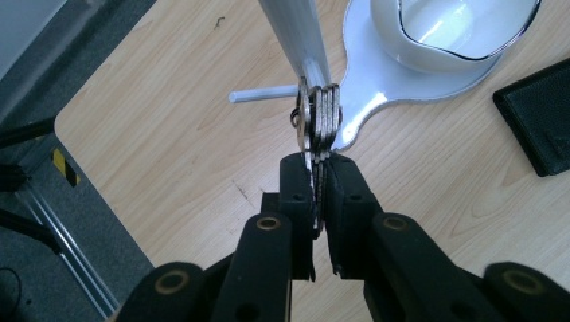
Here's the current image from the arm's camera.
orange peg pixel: Not visible.
can see the short side peg: Yes.
